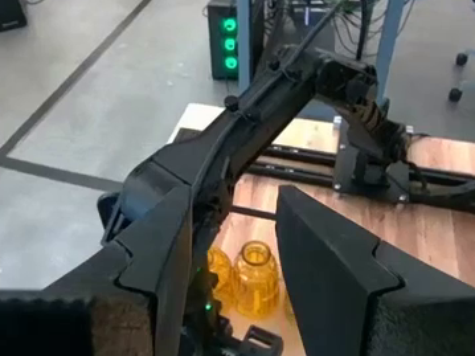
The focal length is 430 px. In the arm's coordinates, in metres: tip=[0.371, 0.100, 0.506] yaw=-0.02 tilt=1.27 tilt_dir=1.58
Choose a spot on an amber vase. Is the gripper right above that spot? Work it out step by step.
Amber vase: pixel (254, 267)
Going straight down, the gripper lands: below the image
Offset right in the image ≈ 0.018 m
Offset up in the image ≈ 0.234 m
Image right, in the arm's axes = (cos(yaw), sin(yaw)) = (cos(-0.02), sin(-0.02)) = (1.000, -0.020)
Image up, in the arm's axes = (-sin(yaw), cos(yaw)) = (0.020, 1.000)
Move = offset right × image right + offset up × image up = 0.018 × (1.000, -0.020) + 0.234 × (0.020, 1.000) = (0.023, 0.234) m
New position = tip + move = (0.371, 0.100) + (0.023, 0.234) = (0.394, 0.334) m
Distance to move = √(0.023² + 0.234²) = 0.235 m
Lined up (within 0.02 m)? 0.235 ≥ 0.02, so no
